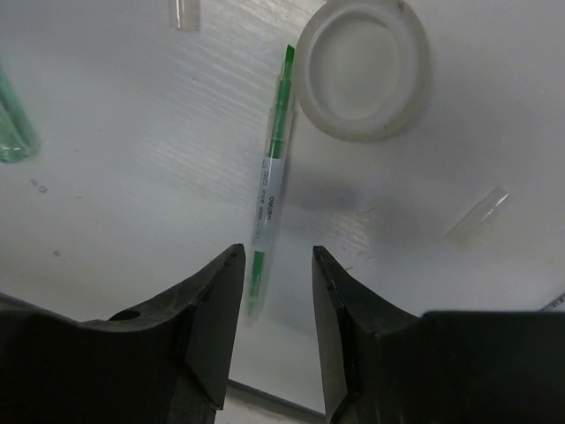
Input: Which is farther from the spot the photo was taken from, the spot at pixel (333, 227) or the spot at pixel (160, 394)?
Output: The spot at pixel (333, 227).
Input: Which would the camera see as farther away: the spot at pixel (48, 53) or the spot at pixel (229, 262)?
Output: Looks like the spot at pixel (48, 53).
Input: The spot at pixel (406, 35) — depth (inches)? Round it.
Output: Estimated at 5 inches.
Input: Where along the depth axis is the spot at pixel (328, 58), counting from the camera (inches)? Round it.
Output: I'd say 5 inches.
Input: distance from camera to the spot at pixel (89, 118) (inches)? Round it.
Output: About 6 inches.
